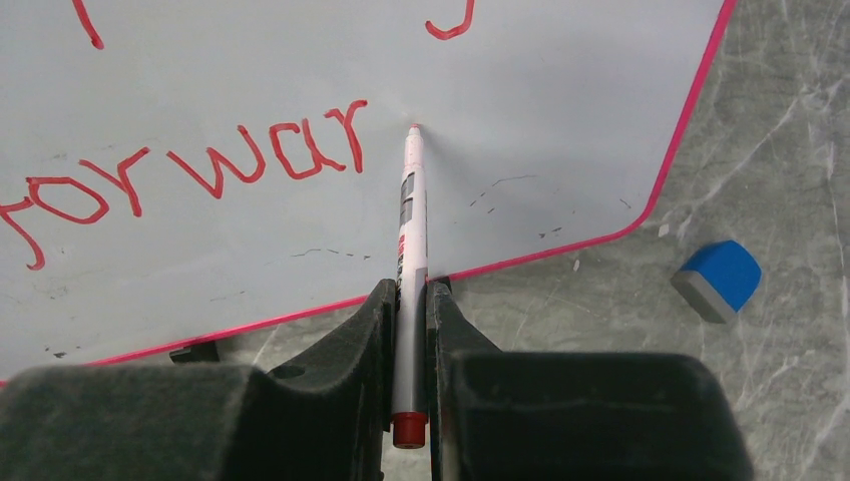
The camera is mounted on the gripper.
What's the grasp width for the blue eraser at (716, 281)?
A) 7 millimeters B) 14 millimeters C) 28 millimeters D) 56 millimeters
D) 56 millimeters
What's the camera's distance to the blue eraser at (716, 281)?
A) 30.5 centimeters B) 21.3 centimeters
A) 30.5 centimeters
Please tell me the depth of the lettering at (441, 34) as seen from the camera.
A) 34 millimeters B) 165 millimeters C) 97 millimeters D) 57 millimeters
B) 165 millimeters
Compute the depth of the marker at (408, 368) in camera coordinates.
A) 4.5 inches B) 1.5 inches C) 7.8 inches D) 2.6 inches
A) 4.5 inches
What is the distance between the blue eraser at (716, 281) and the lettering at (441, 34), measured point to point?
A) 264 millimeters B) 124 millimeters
A) 264 millimeters
